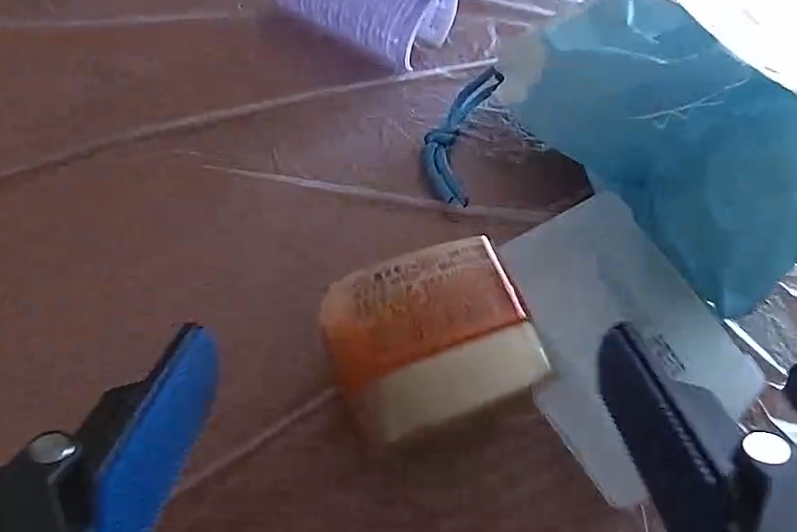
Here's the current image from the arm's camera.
(1) Edge to edge, how wide is the orange box? Roughly is fine.
Solution: about 0.04 m
(2) How far from the camera would you say the orange box is? Roughly is fine.
Solution: about 0.11 m
